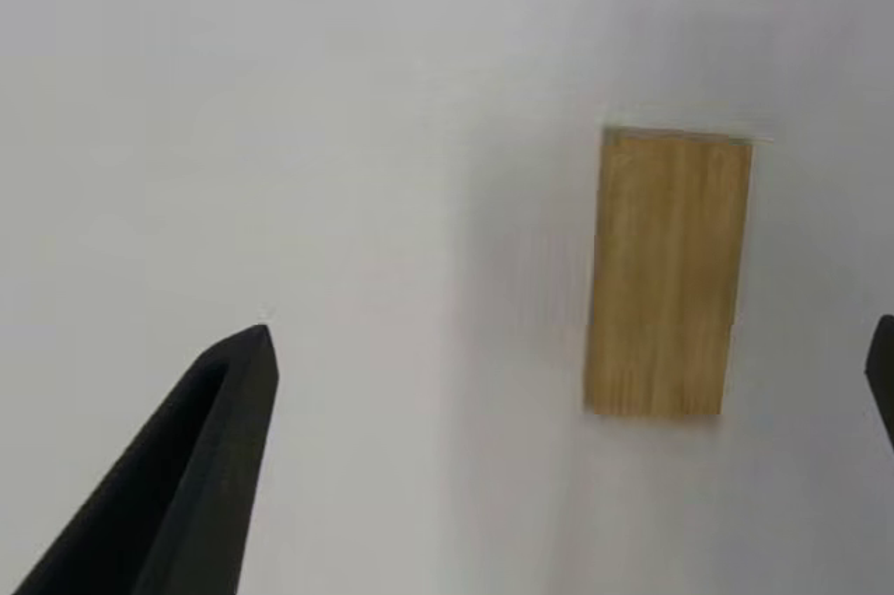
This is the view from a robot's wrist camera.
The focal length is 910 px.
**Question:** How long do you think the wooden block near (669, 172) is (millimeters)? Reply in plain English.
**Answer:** From one end to the other, the wooden block near (669, 172) is roughly 58 millimeters.

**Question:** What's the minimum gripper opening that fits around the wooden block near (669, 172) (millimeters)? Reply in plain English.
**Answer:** The real width of the wooden block near (669, 172) is roughly 29 millimeters.

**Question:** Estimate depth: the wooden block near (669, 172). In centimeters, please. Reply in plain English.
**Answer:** The range from the camera to the wooden block near (669, 172) is 17.7 centimeters.

